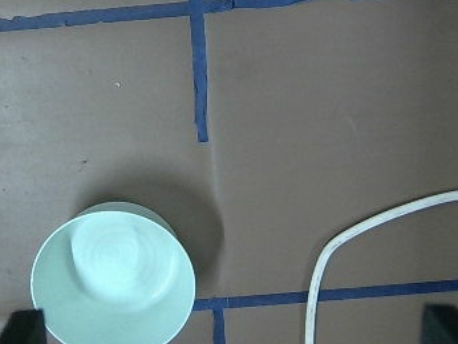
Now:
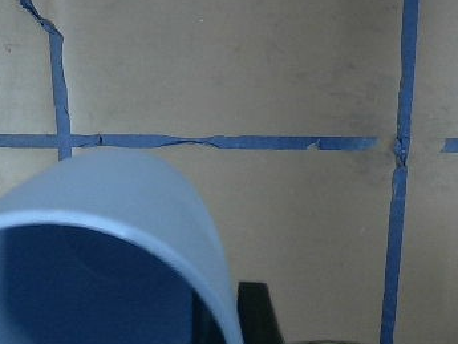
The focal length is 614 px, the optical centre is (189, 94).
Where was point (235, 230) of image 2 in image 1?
[369, 83]
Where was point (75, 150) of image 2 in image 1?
[206, 16]
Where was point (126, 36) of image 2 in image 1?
out of view
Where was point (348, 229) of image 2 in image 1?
out of view
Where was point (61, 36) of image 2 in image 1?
out of view
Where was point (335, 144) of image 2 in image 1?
out of view
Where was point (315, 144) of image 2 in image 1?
out of view
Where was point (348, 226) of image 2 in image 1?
out of view
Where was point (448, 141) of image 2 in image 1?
out of view
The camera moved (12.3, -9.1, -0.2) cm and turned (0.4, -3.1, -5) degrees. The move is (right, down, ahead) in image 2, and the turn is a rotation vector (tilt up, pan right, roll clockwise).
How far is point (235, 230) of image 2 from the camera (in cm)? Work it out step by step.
In image 1: (369, 83)
Lens distortion: small
Corrected for the turn = (369, 83) rotated by (-0.4, 3.1, 5) degrees = (406, 105)
Parallax in x = 406 - 235 = 171 px
Pixels from centre = 406 - 189 = 217 px
Depth = (focal length * move right - pixels from centre * move ahead) / parallax = (614 * 12.3 - 217 * (-0.2)) / 171 = (7552.2 - (-43.4)) / 171 = 7595.6 / 171 = 44.4 cm
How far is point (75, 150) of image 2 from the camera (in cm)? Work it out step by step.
In image 1: (206, 16)
Lens distortion: small
Corrected for the turn = (206, 16) rotated by (-0.4, 3.1, 5) degrees = (246, 23)
Parallax in x = 246 - 75 = 171 px
Pixels from centre = 246 - 189 = 57 px
Depth = (focal length * move right - pixels from centre * move ahead) / parallax = (614 * 12.3 - 57 * (-0.2)) / 171 = (7552.2 - (-11.4)) / 171 = 7563.6 / 171 = 44.2 cm
